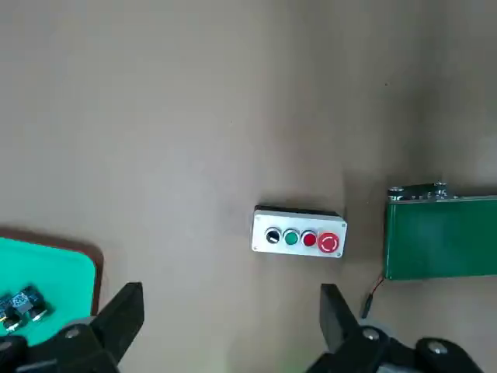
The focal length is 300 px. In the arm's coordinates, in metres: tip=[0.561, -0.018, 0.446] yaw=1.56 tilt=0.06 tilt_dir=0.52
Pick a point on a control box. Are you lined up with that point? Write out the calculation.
Control box: pixel (299, 231)
Going straight down, the gripper lands at: (242, 176)
Error right in the picture ≈ 0.103 m
Error up in the picture ≈ -0.094 m
Picture right, in the arm's axes = (cos(yaw), sin(yaw)) = (cos(1.56), sin(1.56)) = (0.011, 1.000)
Picture up, in the arm's axes = (-sin(yaw), cos(yaw)) = (-1.000, 0.011)
Move = error right × picture right + error up × picture up = 0.103 × (0.011, 1.000) + (-0.094) × (-1.000, 0.011) = (0.095, 0.102) m
Goal = tip + move = (0.561, -0.018) + (0.095, 0.102) = (0.656, 0.084) m
Length of the move = √(0.095² + 0.102²) = 0.139 m
Lined up (within 0.02 m)? 0.139 ≥ 0.02, so no
